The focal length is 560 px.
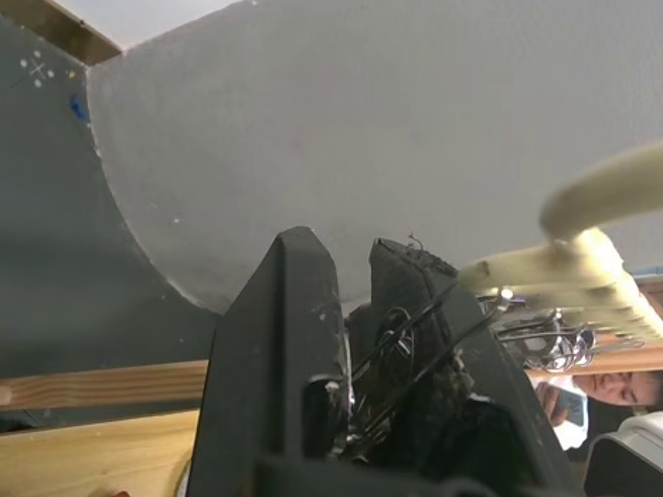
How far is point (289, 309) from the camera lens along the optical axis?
7.1 centimetres

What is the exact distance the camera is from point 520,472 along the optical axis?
0.06m

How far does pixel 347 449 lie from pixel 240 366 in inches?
0.70

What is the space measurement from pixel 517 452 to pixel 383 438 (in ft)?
0.06

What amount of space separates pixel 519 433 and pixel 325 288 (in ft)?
0.10

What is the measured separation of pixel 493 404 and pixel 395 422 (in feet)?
0.04

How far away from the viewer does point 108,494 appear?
0.946 feet

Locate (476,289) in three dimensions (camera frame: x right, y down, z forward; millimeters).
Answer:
(24, 7, 93)

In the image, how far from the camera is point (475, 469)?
66mm

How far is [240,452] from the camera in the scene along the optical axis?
0.07m

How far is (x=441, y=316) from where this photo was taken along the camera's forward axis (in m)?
0.08

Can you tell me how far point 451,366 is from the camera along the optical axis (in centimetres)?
7.0

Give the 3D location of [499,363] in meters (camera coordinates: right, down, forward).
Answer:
(0.020, 0.014, 0.069)

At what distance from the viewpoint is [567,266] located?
0.09 m

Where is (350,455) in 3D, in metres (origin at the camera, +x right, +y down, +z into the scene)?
(0.002, 0.027, 0.073)

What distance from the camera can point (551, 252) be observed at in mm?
89

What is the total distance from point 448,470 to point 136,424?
0.29 meters

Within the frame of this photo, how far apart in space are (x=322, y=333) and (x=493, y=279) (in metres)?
0.04
